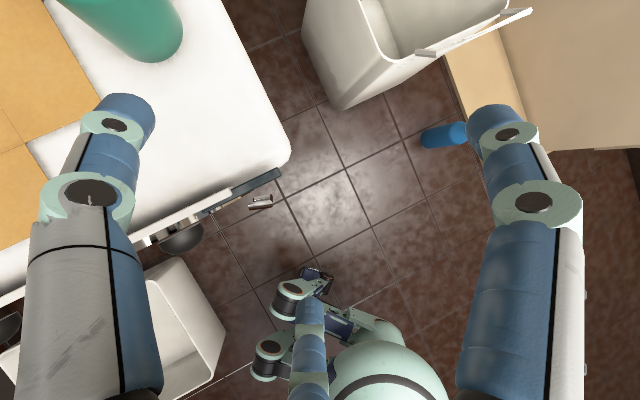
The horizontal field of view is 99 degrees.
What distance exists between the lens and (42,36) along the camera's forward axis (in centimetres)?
28.6

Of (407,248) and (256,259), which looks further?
(407,248)

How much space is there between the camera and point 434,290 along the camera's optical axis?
1.371 m

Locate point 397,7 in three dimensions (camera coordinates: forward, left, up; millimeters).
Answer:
(1084, -305, 757)

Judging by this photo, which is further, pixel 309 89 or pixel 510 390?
pixel 309 89

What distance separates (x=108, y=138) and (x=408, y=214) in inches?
51.88

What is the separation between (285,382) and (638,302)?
6.744 feet

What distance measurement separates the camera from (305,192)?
1.213 m

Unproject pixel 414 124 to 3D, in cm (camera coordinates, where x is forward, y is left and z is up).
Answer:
(126.3, -43.3, 34.6)

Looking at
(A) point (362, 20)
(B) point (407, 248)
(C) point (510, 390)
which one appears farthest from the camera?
(B) point (407, 248)

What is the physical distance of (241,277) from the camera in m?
1.206

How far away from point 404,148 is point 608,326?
162.7 centimetres

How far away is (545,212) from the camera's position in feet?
0.209

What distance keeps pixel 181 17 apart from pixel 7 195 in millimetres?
270

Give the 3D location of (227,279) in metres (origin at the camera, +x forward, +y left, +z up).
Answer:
(1.196, 0.402, -0.345)

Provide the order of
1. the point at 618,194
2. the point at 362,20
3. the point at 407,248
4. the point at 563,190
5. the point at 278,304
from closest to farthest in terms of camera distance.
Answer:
1. the point at 563,190
2. the point at 362,20
3. the point at 278,304
4. the point at 407,248
5. the point at 618,194

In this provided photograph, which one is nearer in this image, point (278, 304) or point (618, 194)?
point (278, 304)

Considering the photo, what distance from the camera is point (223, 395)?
1.248m

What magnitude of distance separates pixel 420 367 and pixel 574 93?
120.1 cm

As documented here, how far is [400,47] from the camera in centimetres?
118.3

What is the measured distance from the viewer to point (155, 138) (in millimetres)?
320

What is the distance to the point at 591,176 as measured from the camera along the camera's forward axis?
4.774ft

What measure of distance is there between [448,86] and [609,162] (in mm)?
1019
